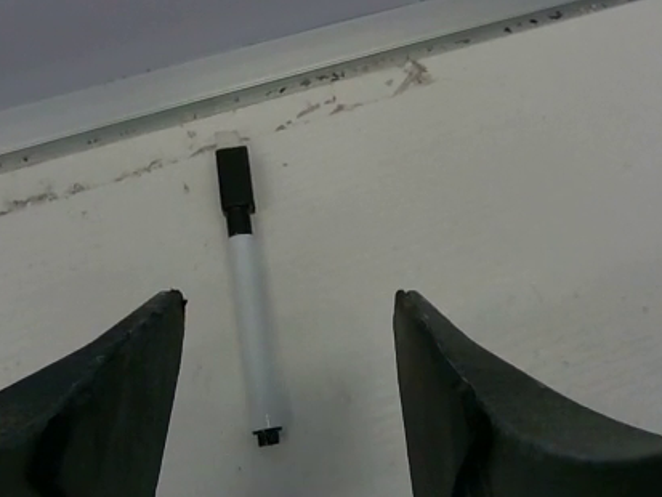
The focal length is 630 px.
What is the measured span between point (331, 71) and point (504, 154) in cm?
7.9

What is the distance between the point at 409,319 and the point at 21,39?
0.597 ft

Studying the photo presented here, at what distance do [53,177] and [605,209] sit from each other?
0.690 feet

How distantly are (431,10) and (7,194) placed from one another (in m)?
0.189

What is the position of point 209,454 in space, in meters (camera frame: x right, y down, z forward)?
(-0.039, 0.066, 0.207)

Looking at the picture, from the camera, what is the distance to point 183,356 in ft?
0.708

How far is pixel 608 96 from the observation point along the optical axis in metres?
0.254

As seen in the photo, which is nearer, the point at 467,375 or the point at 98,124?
the point at 467,375

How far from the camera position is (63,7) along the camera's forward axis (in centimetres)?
21.2

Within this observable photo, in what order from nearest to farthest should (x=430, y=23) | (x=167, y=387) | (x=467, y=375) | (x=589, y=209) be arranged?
(x=467, y=375) → (x=167, y=387) → (x=589, y=209) → (x=430, y=23)

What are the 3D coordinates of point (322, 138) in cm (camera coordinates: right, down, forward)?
(-0.3, -4.3, 24.3)

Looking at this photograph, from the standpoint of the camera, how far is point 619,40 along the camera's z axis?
0.263 m

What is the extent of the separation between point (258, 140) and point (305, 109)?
23mm

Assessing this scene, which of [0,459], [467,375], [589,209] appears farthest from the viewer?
[589,209]

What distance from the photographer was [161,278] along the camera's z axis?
0.734ft

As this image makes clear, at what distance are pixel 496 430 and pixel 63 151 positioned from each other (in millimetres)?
218

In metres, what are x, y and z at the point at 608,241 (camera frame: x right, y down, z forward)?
(0.104, -0.003, 0.234)

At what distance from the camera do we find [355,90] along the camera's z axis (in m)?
0.251

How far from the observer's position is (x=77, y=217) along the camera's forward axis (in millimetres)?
230

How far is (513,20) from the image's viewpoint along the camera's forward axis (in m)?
0.268

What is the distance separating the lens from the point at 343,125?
24.5 cm

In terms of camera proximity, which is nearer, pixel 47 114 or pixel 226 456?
pixel 226 456

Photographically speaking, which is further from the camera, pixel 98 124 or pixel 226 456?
pixel 98 124
